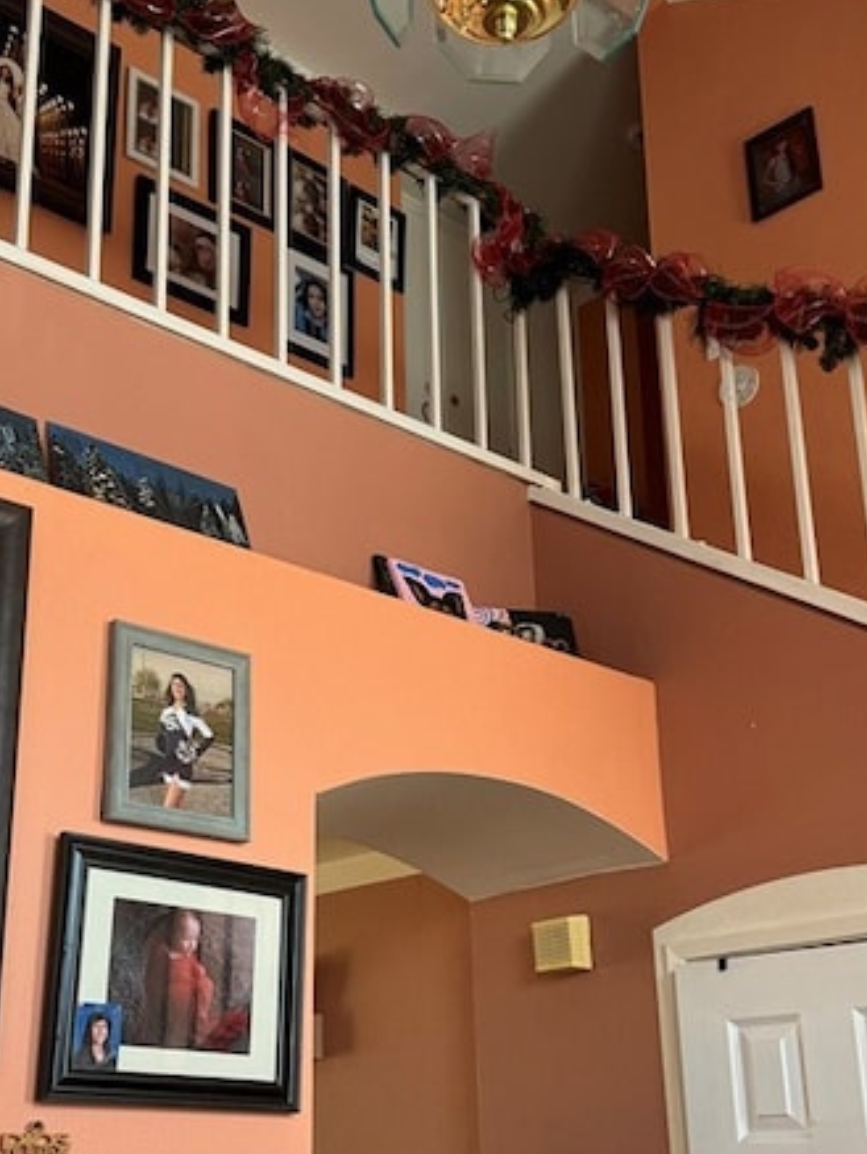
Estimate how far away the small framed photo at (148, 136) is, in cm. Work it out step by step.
Edge pixels: (131, 71), (193, 188)
True size ≈ 40.7 cm
Size in pixels = √((193 - 131)² + (188 - 71)²) = 132 px
Focal length ≈ 1520 px
Depth = focal length × true size / size in pixels = 1520 × 40.7 / 132 = 468.7 cm
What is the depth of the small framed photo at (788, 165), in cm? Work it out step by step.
Edge pixels: (812, 108), (752, 222)
True size ≈ 37.8 cm
Size in pixels = √((812 - 752)² + (222 - 108)²) = 129 px
Depth = focal length × true size / size in pixels = 1520 × 37.8 / 129 = 445.4 cm
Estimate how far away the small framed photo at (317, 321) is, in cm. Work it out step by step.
Edge pixels: (291, 250), (350, 377)
True size ≈ 42.1 cm
Size in pixels = √((350 - 291)² + (377 - 250)²) = 140 px
Depth = focal length × true size / size in pixels = 1520 × 42.1 / 140 = 457.1 cm
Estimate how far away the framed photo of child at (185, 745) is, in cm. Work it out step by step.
Edge pixels: (177, 636), (177, 834)
True size ≈ 32.2 cm
Size in pixels = 834 - 636 = 198 px
Depth = focal length × true size / size in pixels = 1520 × 32.2 / 198 = 247.2 cm
